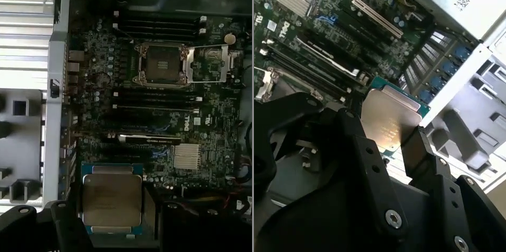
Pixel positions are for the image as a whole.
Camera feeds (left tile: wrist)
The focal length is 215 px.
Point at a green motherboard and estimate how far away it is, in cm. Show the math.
Pixel: (164, 122)
Edge pixels: (73, 101), (239, 102)
Size in the image = √((239 − 73)² + (102 − 101)²) = 166 px
Actual size ≈ 29.7 cm
Distance = focal length × actual size ÷ size in the image = 215 × 29.7 ÷ 166 = 38.5 cm
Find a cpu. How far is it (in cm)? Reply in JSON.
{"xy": [112, 202], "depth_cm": 15.5}
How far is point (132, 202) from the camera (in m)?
0.15
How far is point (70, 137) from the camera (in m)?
0.28
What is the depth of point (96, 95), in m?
0.37
